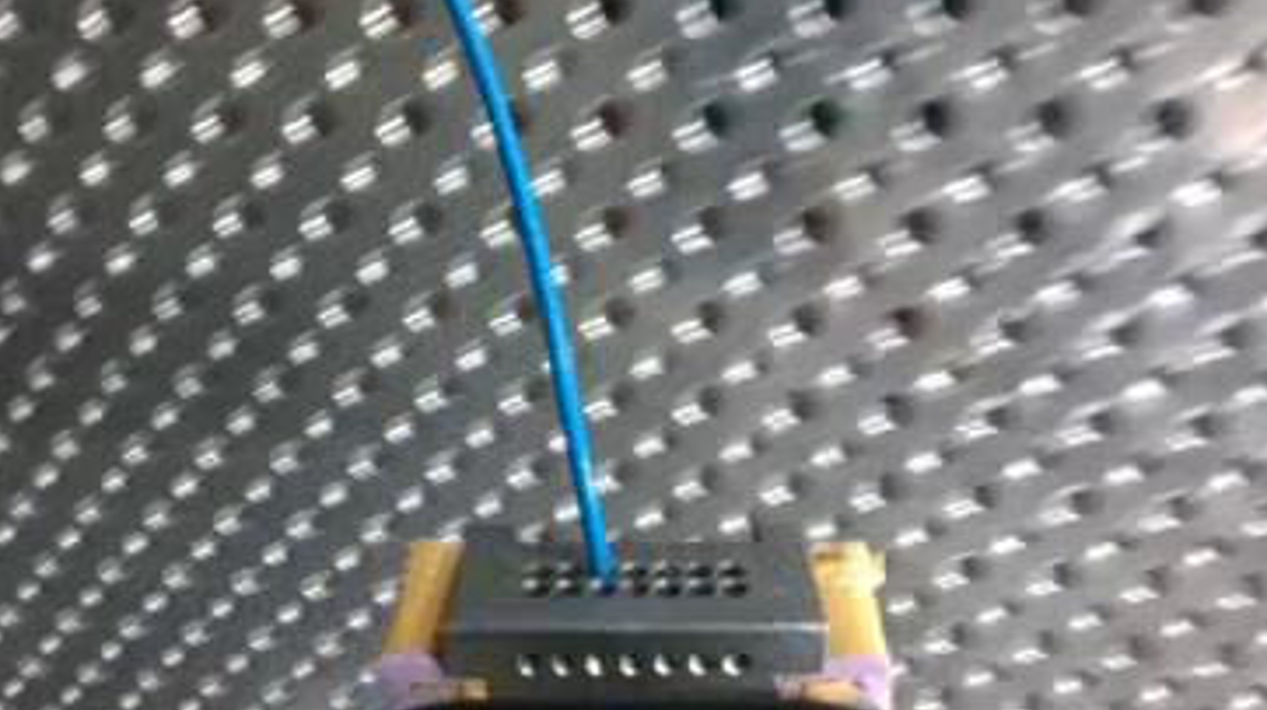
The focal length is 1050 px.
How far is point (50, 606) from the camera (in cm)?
30.0
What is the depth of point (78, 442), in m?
0.271
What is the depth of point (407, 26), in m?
0.199
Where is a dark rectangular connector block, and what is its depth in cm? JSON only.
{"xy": [705, 624], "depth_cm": 11.0}
